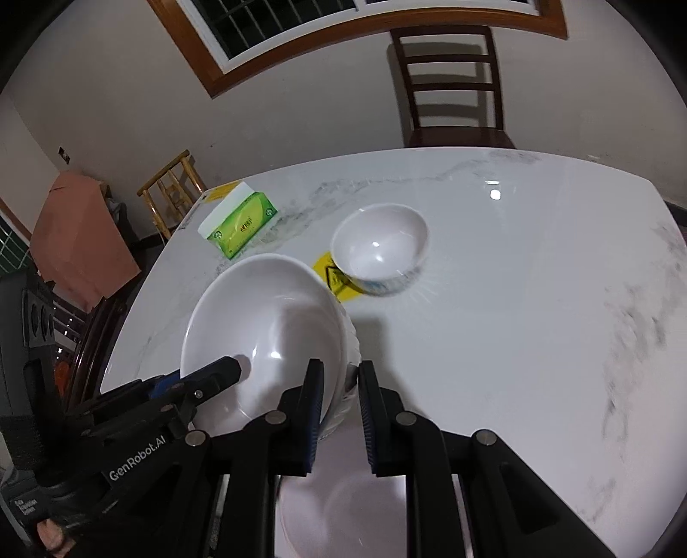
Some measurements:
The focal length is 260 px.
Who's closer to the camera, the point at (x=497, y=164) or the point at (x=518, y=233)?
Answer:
The point at (x=518, y=233).
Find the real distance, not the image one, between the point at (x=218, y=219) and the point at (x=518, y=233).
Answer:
19.5 in.
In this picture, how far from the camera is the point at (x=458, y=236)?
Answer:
12.7 in.
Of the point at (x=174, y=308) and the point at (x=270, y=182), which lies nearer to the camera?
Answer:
The point at (x=174, y=308).
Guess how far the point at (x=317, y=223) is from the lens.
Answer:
17.0 in.
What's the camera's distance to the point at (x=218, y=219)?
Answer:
17.3 in.
